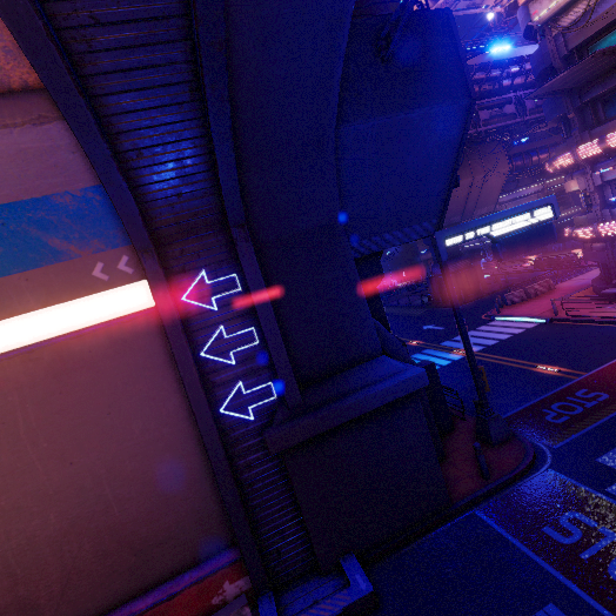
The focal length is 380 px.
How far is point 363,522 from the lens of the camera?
9.86 m

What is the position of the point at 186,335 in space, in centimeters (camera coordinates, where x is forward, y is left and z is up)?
(886, 283, -62)

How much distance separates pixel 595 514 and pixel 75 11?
13.6 m

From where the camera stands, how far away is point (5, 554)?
8410 mm

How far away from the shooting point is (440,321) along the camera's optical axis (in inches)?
1256

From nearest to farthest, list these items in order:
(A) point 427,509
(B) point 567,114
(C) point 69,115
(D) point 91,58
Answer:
(D) point 91,58 < (C) point 69,115 < (A) point 427,509 < (B) point 567,114

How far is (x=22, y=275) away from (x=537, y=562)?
497 inches

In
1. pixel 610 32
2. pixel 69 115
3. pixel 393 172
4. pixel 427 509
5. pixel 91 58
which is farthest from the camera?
pixel 610 32

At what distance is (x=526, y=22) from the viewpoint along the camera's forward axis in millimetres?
22343

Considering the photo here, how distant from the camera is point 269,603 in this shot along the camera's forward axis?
9092mm

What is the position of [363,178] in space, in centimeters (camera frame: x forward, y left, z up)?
(1112, -169, 393)

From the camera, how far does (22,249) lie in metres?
7.78

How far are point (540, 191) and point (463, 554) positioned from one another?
2017 inches

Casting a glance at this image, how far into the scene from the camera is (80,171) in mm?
7013

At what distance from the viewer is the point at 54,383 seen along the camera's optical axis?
8771 millimetres

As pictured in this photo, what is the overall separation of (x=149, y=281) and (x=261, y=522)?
6.44 meters

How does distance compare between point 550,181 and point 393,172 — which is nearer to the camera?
point 393,172

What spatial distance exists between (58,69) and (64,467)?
813 centimetres

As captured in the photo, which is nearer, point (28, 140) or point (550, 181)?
point (28, 140)

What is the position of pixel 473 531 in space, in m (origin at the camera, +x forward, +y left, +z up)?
(9.68, -4.17, -5.61)

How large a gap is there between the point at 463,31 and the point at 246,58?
82789 millimetres

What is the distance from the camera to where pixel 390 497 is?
1004cm

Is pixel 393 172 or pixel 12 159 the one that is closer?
pixel 12 159
